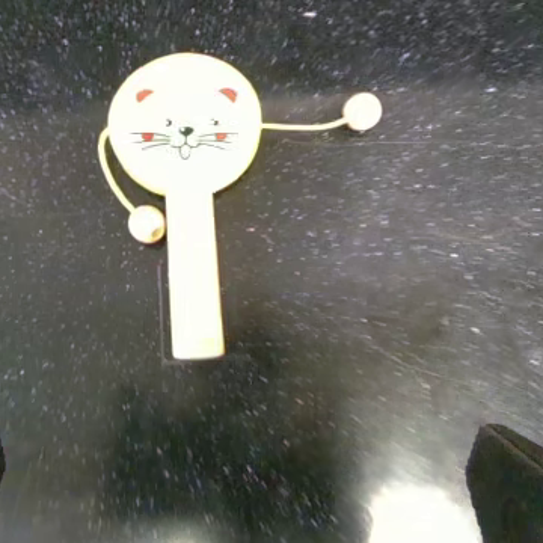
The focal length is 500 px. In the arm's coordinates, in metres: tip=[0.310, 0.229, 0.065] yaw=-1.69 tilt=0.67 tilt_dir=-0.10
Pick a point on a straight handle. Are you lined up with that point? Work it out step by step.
Straight handle: at (195, 287)
Spot straight below the gripper: (239, 405)
Error right in the image ≈ -0.014 m
Error up in the image ≈ 0.036 m
Image right, in the arm's axes = (cos(yaw), sin(yaw)) = (cos(-1.69), sin(-1.69)) = (-0.119, -0.993)
Image up, in the arm's axes = (-sin(yaw), cos(yaw)) = (0.993, -0.119)
Move = error right × image right + error up × image up = -0.014 × (-0.119, -0.993) + 0.036 × (0.993, -0.119) = (0.037, 0.010) m
Goal = tip + move = (0.310, 0.229) + (0.037, 0.010) = (0.347, 0.239) m
Length of the move = √(0.037² + 0.010²) = 0.038 m
Lined up (within 0.02 m)? 0.038 ≥ 0.02, so no
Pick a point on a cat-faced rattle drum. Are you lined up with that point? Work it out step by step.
Cat-faced rattle drum: at (186, 122)
Spot straight below the gripper: (239, 405)
Error right in the image ≈ -0.019 m
Error up in the image ≈ 0.087 m
Image right, in the arm's axes = (cos(yaw), sin(yaw)) = (cos(-1.69), sin(-1.69)) = (-0.119, -0.993)
Image up, in the arm's axes = (-sin(yaw), cos(yaw)) = (0.993, -0.119)
Move = error right × image right + error up × image up = -0.019 × (-0.119, -0.993) + 0.087 × (0.993, -0.119) = (0.089, 0.009) m
Goal = tip + move = (0.310, 0.229) + (0.089, 0.009) = (0.399, 0.238) m
Length of the move = √(0.089² + 0.009²) = 0.089 m
Lined up (within 0.02 m)? 0.089 ≥ 0.02, so no
